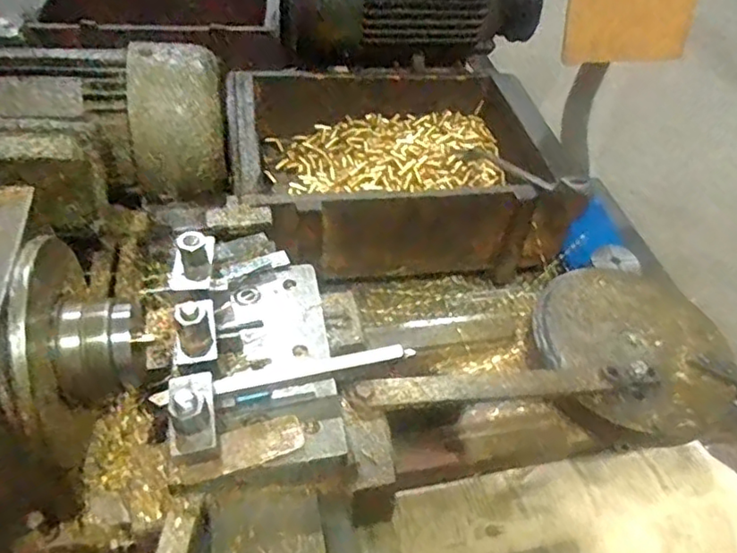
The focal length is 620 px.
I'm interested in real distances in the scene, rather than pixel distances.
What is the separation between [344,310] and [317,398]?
0.469ft

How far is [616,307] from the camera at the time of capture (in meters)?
0.598

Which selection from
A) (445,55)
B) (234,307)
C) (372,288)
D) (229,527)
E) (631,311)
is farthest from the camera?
(445,55)

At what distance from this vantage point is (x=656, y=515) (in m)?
0.548

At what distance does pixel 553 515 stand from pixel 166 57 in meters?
0.594

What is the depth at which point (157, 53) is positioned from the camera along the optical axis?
662mm

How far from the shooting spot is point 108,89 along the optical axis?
0.651 metres

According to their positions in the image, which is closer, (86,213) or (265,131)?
(86,213)

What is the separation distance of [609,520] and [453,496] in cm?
14.1

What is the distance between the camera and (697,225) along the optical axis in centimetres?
236.7

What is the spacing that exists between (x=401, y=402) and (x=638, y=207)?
2107 millimetres

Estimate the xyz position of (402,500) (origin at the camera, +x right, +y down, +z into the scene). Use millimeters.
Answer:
(32, 203, 560)

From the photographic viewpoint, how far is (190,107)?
65.9 centimetres

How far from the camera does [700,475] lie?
576 millimetres

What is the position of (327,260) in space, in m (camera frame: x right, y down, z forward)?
(-0.050, -0.019, 0.769)

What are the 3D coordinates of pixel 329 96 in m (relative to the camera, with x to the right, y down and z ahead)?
(-0.059, -0.276, 0.954)

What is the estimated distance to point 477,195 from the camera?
2.382ft

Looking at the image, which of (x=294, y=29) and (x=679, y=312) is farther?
(x=294, y=29)

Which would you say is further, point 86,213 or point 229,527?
point 86,213

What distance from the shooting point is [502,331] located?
60.2cm

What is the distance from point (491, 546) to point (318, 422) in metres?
0.220

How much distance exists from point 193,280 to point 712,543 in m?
0.513

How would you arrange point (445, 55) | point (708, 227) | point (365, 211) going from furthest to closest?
point (708, 227) → point (445, 55) → point (365, 211)
